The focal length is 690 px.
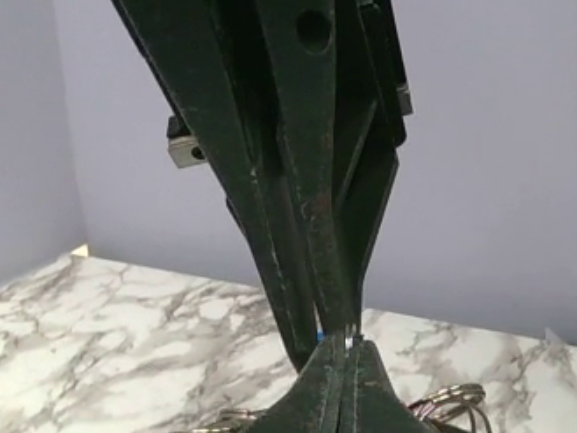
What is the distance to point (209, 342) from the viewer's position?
0.750 m

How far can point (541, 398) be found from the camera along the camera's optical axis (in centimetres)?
62.7

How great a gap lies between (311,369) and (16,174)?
87.1cm

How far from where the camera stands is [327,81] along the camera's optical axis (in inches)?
6.23

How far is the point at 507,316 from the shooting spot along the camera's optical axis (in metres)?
0.803

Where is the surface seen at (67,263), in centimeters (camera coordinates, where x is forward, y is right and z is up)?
(96.7, -29.5, -6.6)

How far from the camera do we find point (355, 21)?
0.592ft

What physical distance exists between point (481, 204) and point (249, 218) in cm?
65.0

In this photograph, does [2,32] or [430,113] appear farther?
[2,32]

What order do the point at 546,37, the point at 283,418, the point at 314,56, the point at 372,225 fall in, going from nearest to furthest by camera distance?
the point at 283,418 → the point at 314,56 → the point at 372,225 → the point at 546,37

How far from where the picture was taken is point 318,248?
0.165 metres

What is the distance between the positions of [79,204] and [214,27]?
0.914 metres

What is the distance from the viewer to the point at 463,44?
0.732 meters

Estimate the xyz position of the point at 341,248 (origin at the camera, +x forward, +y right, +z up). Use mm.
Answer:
(172, 13, -8)

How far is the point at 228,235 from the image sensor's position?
0.937 m

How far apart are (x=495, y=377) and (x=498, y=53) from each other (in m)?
0.340

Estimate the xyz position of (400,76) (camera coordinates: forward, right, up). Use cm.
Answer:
(20.6, 3.4, 4.2)

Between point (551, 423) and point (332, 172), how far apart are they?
0.515 metres

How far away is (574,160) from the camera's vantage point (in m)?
0.717

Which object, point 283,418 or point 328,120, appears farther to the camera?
point 328,120

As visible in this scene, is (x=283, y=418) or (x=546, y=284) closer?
(x=283, y=418)

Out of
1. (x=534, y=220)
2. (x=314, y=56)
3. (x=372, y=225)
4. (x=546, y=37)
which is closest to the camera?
(x=314, y=56)

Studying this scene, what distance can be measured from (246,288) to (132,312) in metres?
0.142
